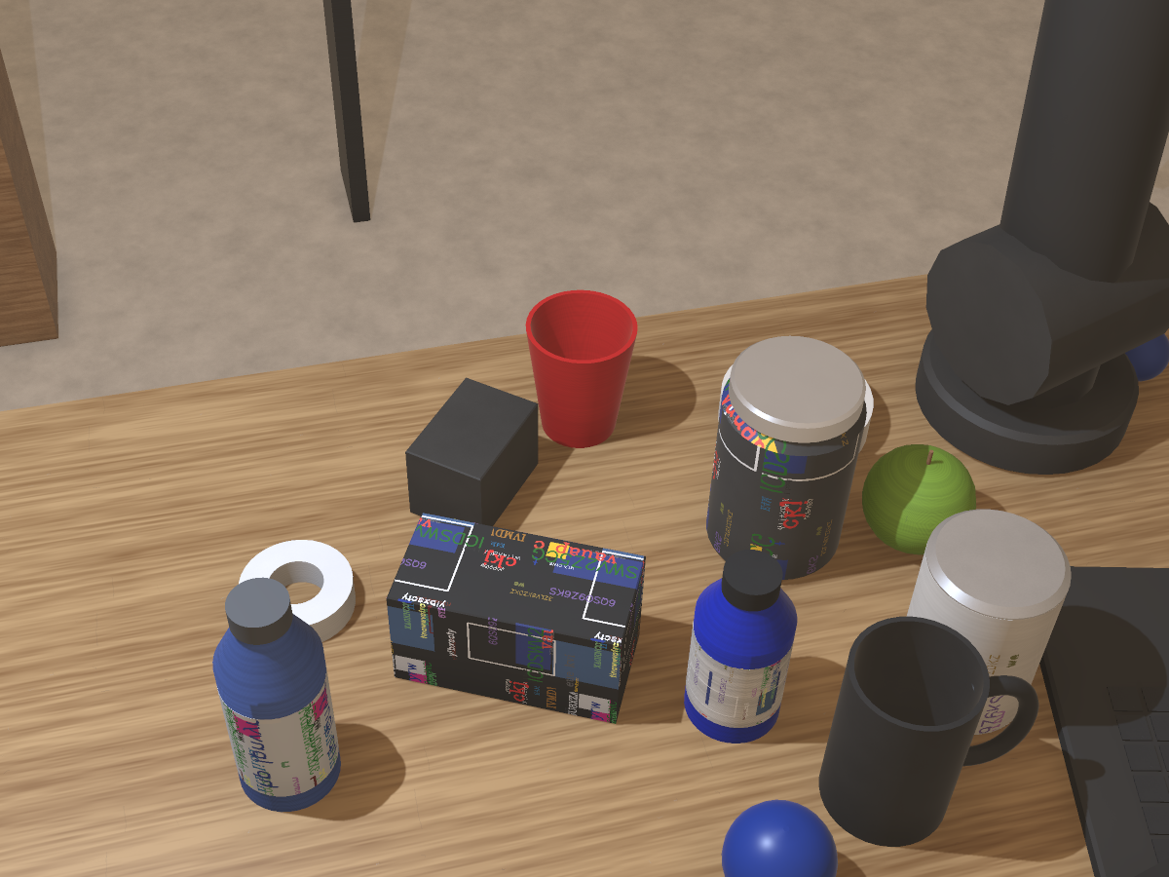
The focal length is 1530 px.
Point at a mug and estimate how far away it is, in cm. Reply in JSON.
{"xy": [896, 759], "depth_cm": 73.5}
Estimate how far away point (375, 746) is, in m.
0.82
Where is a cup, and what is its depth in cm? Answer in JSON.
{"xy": [577, 385], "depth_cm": 93.8}
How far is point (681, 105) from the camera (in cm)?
298.9
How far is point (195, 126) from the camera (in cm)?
289.5
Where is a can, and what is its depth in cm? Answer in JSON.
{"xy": [995, 593], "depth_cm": 76.8}
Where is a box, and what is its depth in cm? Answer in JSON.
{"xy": [516, 617], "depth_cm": 79.8}
